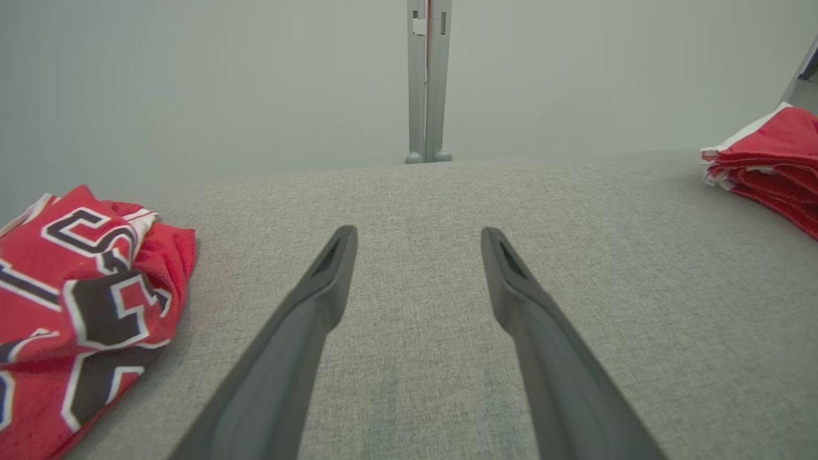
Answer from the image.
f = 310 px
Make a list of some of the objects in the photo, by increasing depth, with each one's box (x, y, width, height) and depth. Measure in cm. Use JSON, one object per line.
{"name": "metal post", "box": [406, 0, 21, 164], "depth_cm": 54.1}
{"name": "metal post", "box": [424, 0, 28, 162], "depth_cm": 55.3}

